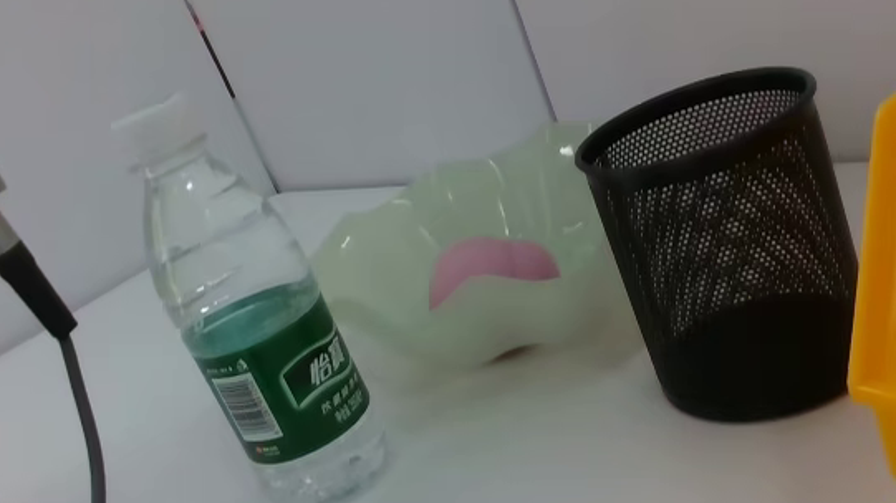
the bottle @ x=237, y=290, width Approximately 5.8 cm.
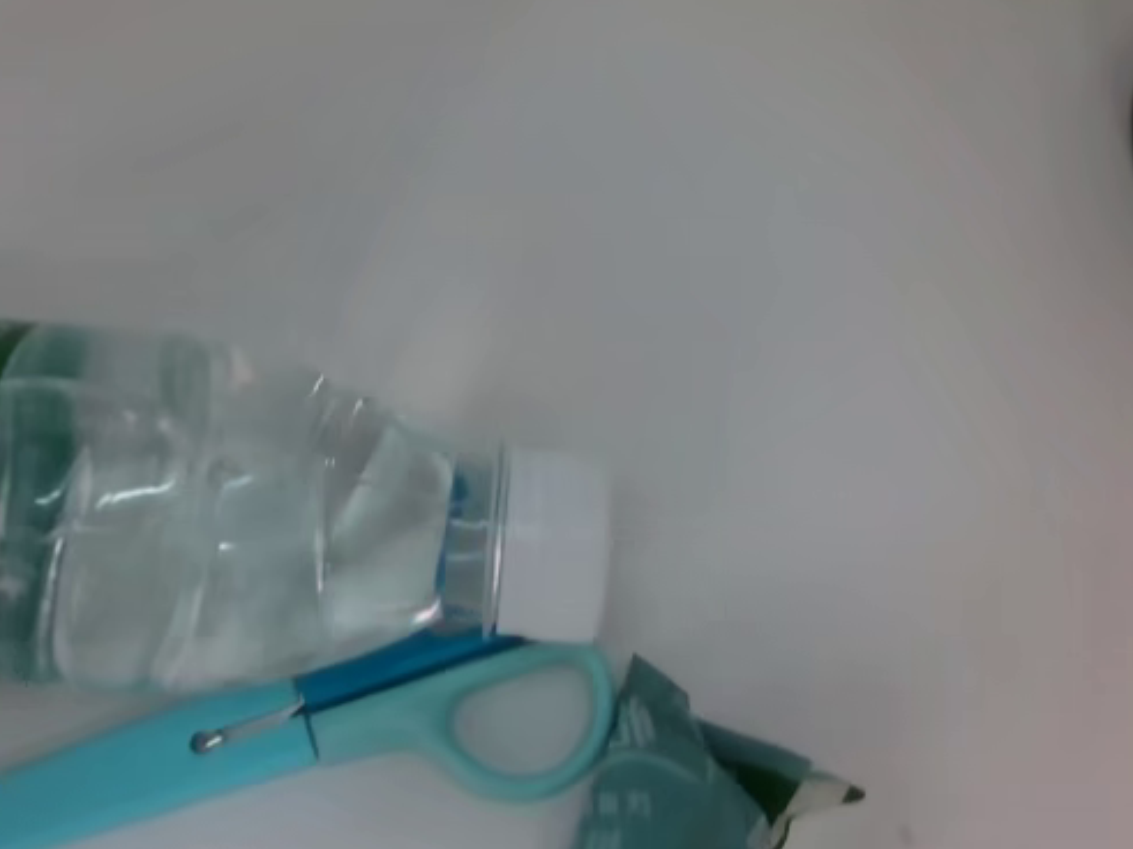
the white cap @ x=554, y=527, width Approximately 1.7 cm.
